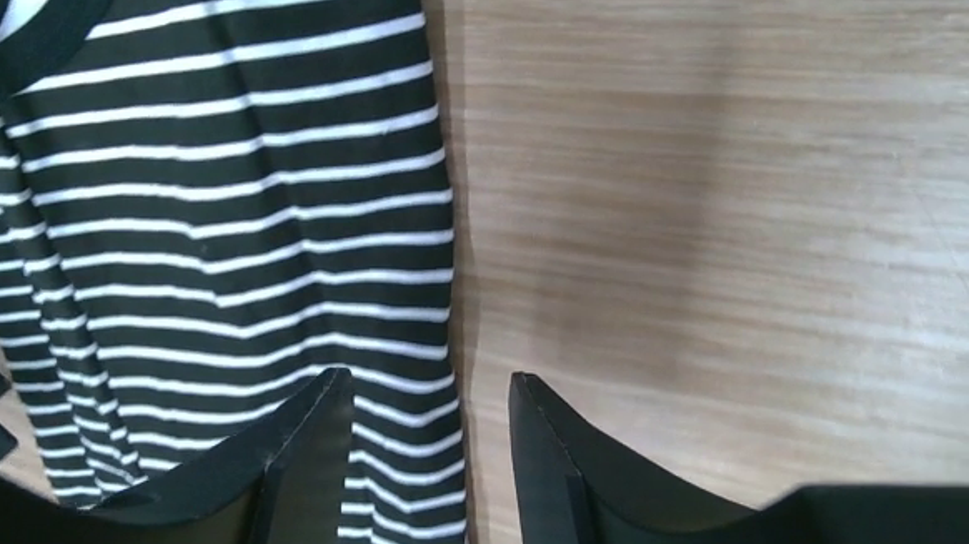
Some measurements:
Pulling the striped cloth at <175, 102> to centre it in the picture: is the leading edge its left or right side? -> right
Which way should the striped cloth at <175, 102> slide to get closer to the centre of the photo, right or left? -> right
